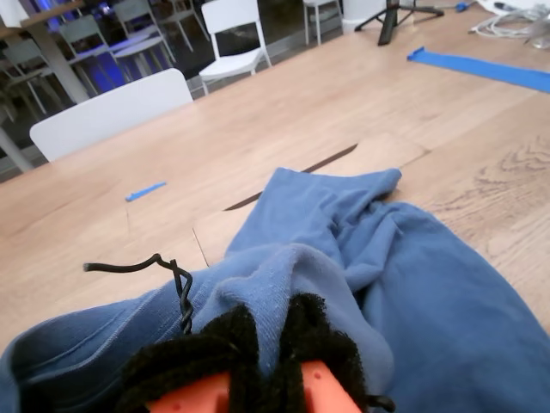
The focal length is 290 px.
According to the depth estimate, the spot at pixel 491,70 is 0.488 m from the camera.
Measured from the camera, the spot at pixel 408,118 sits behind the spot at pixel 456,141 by 0.077 m.
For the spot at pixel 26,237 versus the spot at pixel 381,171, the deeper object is the spot at pixel 26,237.
